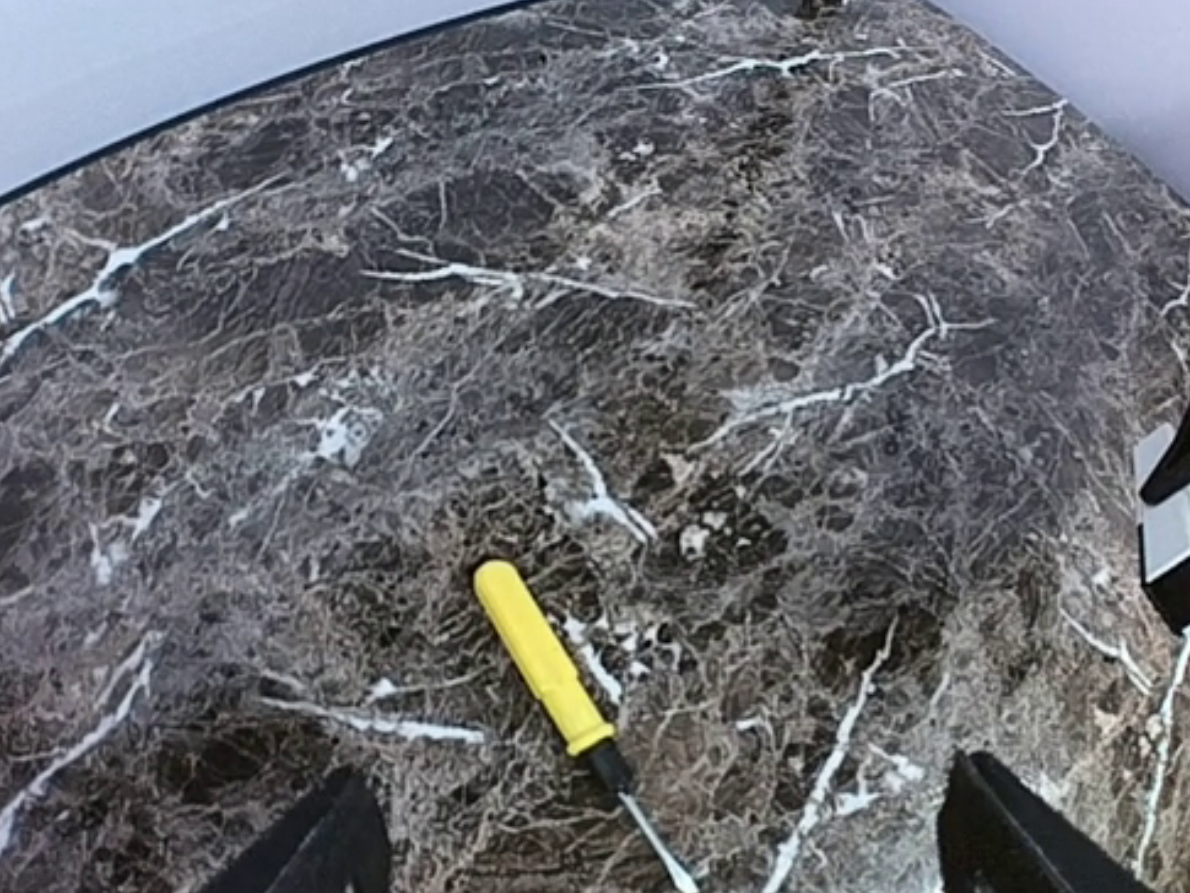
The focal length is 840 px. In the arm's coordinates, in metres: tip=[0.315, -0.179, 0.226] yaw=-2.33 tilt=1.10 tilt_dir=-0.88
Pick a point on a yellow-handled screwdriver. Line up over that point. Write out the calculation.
Yellow-handled screwdriver: pixel (550, 673)
Spot straight below the gripper: (521, 885)
Error right in the image ≈ 0.006 m
Error up in the image ≈ 0.078 m
Image right, in the arm's axes = (cos(yaw), sin(yaw)) = (cos(-2.33), sin(-2.33)) = (-0.688, -0.725)
Image up, in the arm's axes = (-sin(yaw), cos(yaw)) = (0.725, -0.688)
Move = error right × image right + error up × image up = 0.006 × (-0.688, -0.725) + 0.078 × (0.725, -0.688) = (0.052, -0.058) m
Goal = tip + move = (0.315, -0.179) + (0.052, -0.058) = (0.367, -0.237) m
Distance to move = √(0.052² + (-0.058)²) = 0.078 m
Lined up before moving (within 0.02 m)? 0.078 ≥ 0.02, so no
